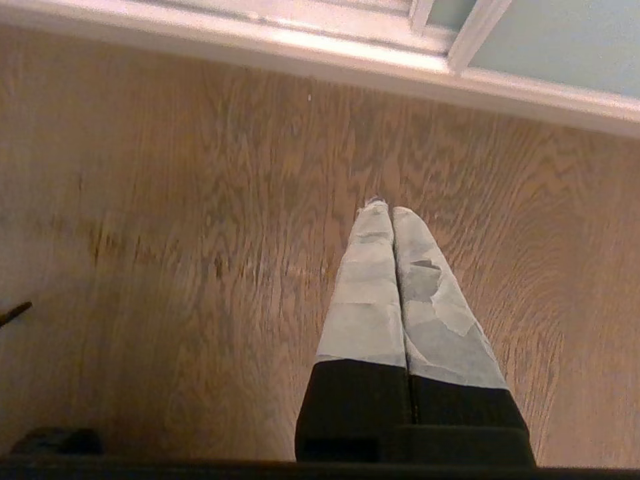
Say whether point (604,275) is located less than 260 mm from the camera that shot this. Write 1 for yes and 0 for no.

0

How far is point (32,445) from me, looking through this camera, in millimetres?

I'd estimate 506 mm.

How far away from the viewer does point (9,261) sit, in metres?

The camera is 0.621 m from point (9,261).

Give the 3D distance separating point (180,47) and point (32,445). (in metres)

~0.523 m

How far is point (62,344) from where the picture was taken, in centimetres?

Depth: 61.9 cm.

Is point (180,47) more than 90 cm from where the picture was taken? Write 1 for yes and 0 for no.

0

